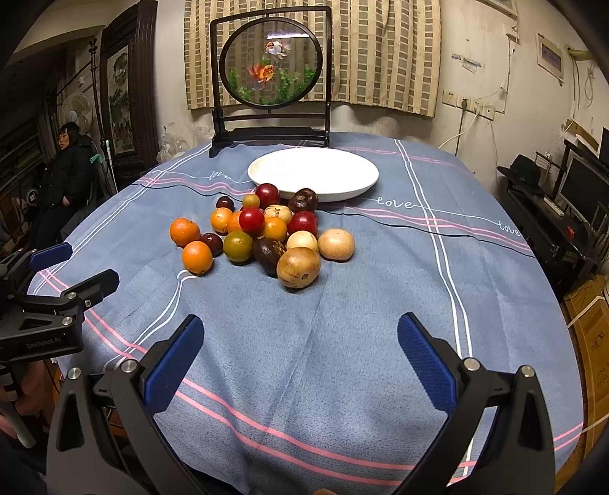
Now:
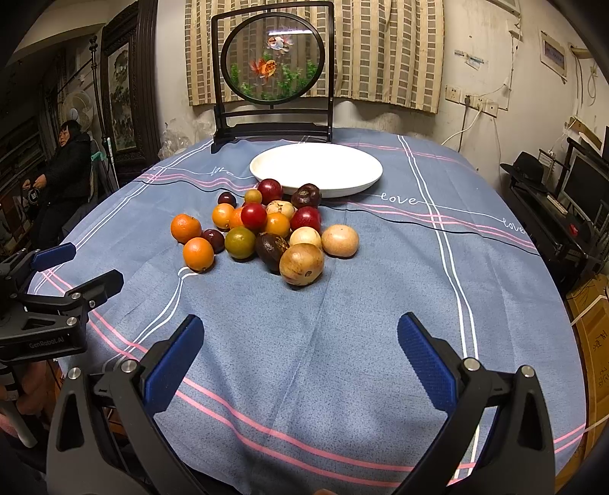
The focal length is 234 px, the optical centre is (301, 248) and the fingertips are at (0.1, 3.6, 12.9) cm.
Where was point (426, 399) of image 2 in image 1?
[421, 399]
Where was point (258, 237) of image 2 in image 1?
[256, 241]
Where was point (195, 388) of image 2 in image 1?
[194, 388]
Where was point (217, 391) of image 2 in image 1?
[216, 391]
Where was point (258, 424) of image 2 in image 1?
[256, 423]
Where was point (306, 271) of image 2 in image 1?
[302, 275]
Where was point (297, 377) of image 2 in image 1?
[294, 377]
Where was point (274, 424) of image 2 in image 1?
[271, 423]
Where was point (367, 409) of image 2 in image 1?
[363, 408]
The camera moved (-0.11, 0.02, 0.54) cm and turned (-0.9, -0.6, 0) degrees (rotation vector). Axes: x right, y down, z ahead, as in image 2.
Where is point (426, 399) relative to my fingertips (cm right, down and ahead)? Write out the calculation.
In image 1: (421, 399)
Lens distortion: too large to triangulate
Depth by eye ≈ 13.8 cm
Right of the camera ≈ 9.9 cm
Down from the camera ≈ 12.0 cm
Offset = (right, down, depth) − fingertips = (9.9, 12.0, 13.8) − (0.1, 3.6, 12.9) = (9.8, 8.4, 0.9) cm
Between the fingers? no
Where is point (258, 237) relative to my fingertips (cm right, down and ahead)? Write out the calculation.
In image 1: (256, 241)
Lens distortion: small
Corrected for the turn = (256, 241) rotated by (0.9, 0.6, 0) degrees = (259, 237)
Disparity in x = 259 − 258 = 1 px, too small to triangulate
Depth by eye ≈ 26.1 cm
Right of the camera = (x − centre x) × depth ÷ focal length = (258 − 301) × 26.1 ÷ 234 = -4.8 cm
Down from the camera = (y − centre y) × depth ÷ focal length = (237 − 248) × 26.1 ÷ 234 = -1.2 cm
Offset = (right, down, depth) − fingertips = (-4.8, -1.2, 26.1) − (0.1, 3.6, 12.9) = (-4.9, -4.8, 13.2) cm
Between the fingers? no
